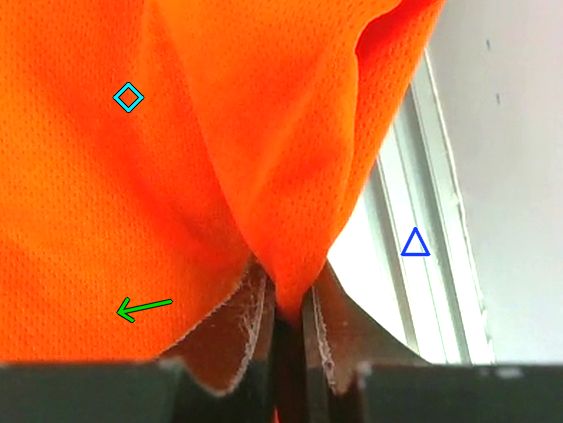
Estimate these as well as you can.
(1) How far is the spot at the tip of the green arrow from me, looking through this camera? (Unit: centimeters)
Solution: The spot at the tip of the green arrow sits 15 cm from the camera.
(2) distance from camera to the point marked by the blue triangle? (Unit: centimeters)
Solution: The estimated depth of the point marked by the blue triangle from the camera is 20 cm.
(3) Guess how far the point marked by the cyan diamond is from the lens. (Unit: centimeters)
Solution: Looking through the camera, the point marked by the cyan diamond is about 15 cm away.
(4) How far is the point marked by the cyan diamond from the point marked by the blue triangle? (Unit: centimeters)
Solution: The actual distance between the point marked by the cyan diamond and the point marked by the blue triangle is close to 11 cm.
